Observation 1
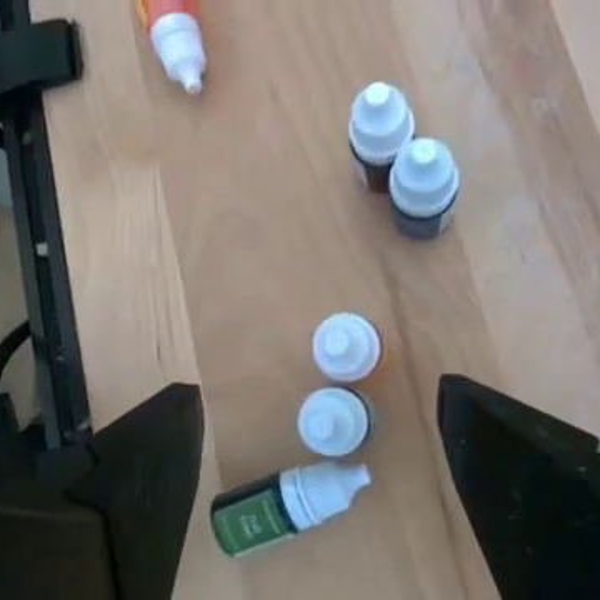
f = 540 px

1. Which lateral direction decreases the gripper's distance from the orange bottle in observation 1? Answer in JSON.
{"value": "left"}
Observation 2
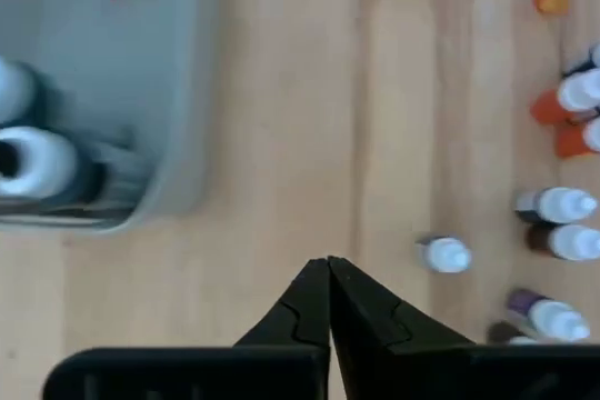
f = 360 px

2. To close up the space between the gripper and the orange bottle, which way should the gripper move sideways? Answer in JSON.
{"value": "right"}
